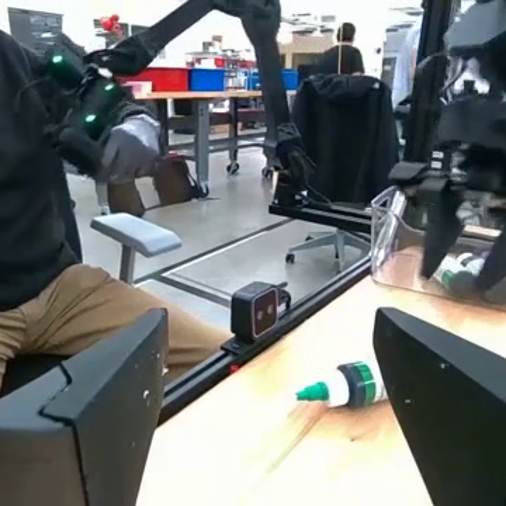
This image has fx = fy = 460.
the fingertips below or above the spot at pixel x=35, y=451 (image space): above
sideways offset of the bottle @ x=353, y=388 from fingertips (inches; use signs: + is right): +3.2
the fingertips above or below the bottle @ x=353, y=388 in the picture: above
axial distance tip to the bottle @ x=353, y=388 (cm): 19.7
